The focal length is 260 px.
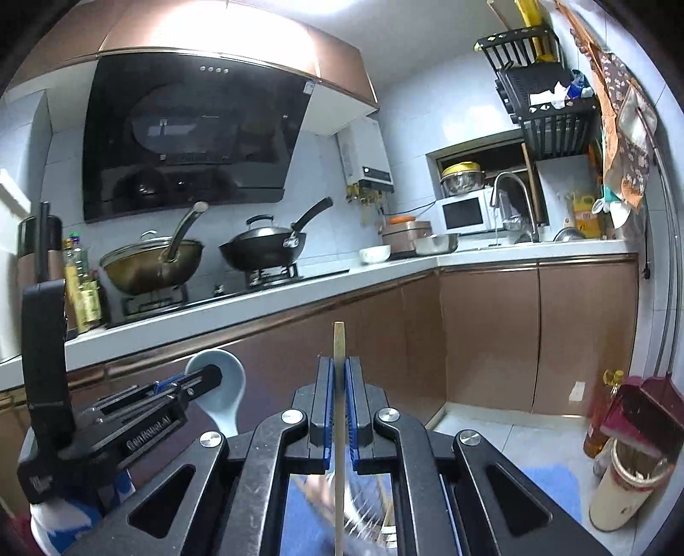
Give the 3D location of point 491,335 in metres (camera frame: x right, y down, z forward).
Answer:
(0.641, 0.151, 0.951)

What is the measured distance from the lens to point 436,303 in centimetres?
106.7

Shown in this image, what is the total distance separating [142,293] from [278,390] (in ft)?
1.499

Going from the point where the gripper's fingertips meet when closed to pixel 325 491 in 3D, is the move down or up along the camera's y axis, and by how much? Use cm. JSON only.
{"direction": "down", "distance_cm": 17.6}

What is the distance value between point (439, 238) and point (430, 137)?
2.835ft

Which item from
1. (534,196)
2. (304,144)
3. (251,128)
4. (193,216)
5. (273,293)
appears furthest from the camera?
(304,144)

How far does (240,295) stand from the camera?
0.548m

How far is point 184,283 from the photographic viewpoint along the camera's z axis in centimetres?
67.6

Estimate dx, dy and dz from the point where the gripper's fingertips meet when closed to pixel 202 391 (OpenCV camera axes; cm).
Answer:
(-9.7, 2.9, 3.3)

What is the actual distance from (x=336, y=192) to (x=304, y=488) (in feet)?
4.918

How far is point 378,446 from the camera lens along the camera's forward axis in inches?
2.81

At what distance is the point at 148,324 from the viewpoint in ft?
1.201

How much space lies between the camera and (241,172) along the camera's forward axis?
95.0cm

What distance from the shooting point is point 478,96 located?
1.107 meters

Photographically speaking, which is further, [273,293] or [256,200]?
[256,200]

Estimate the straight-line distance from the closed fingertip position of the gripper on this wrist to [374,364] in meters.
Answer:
0.679

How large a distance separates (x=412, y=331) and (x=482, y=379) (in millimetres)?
453

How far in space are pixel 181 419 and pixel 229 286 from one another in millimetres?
1007

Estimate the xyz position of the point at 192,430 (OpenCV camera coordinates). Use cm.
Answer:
(-28.0, 25.4, 40.8)

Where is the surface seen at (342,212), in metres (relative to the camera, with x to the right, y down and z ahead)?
(0.031, -0.506, 1.503)

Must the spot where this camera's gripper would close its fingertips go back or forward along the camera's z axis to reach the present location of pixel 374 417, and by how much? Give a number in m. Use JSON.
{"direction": "back", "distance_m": 0.048}

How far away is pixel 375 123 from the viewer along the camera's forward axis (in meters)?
1.535

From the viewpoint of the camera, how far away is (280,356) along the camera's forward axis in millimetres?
559

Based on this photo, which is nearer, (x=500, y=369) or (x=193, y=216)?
(x=193, y=216)

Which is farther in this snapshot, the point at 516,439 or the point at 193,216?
the point at 516,439

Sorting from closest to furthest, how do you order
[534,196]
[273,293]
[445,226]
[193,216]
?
[193,216] → [273,293] → [534,196] → [445,226]

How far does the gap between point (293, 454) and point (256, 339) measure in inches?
18.89
